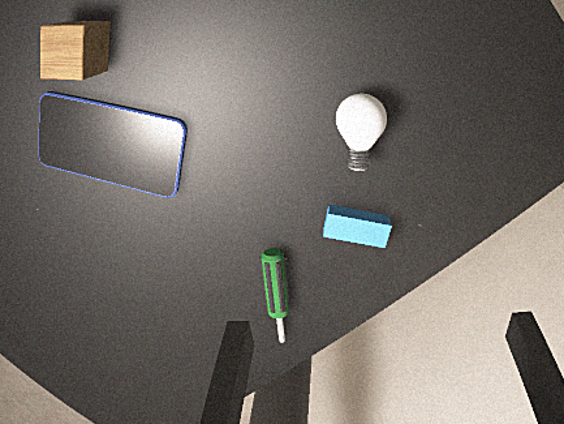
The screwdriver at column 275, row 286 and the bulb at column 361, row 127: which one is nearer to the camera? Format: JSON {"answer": "bulb"}
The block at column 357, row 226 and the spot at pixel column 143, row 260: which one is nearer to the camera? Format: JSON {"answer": "block at column 357, row 226"}
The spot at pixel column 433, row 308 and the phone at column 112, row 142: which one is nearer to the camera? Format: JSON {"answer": "phone at column 112, row 142"}
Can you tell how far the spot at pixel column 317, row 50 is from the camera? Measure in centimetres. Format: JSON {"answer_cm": 30.7}
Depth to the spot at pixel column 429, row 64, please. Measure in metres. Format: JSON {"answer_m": 0.299}
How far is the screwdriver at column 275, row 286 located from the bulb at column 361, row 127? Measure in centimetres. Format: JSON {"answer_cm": 16.8}
